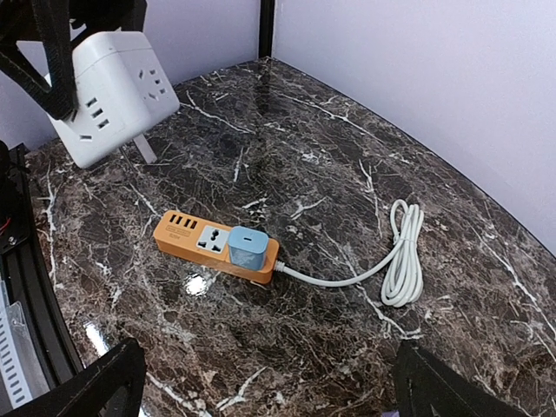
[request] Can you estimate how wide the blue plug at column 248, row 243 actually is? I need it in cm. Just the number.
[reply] 4.0
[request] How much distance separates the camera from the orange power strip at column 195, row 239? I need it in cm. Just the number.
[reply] 36.1
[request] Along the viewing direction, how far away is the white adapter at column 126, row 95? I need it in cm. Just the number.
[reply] 12.3
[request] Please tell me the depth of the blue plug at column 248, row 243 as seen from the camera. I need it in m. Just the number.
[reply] 0.314
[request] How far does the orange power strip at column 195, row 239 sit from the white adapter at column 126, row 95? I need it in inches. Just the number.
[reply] 10.1
